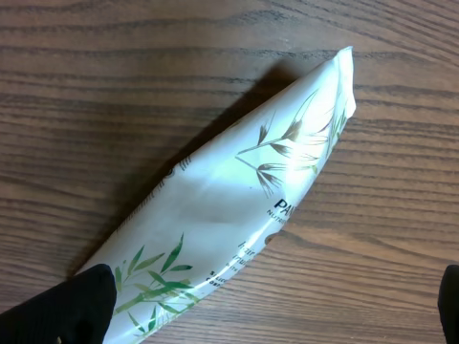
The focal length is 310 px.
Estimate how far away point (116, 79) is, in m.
0.163
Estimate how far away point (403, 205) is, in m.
0.216
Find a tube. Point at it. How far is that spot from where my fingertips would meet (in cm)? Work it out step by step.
Where the fingertips would meet: at (269, 283), depth: about 9.5 cm
Tube: at (209, 216), depth: about 14.7 cm
Ahead = object depth - fingertip depth = 14.7 - 9.5 = 5.2 cm
Right of the fingertips: about -2.9 cm
Down from the fingertips: about -1.3 cm
Total distance = sqrt(ahead^2 + right^2 + down^2) = sqrt(5.2^2 + (-2.9)^2 + (-1.3)^2) = 6.1 cm
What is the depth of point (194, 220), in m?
0.149
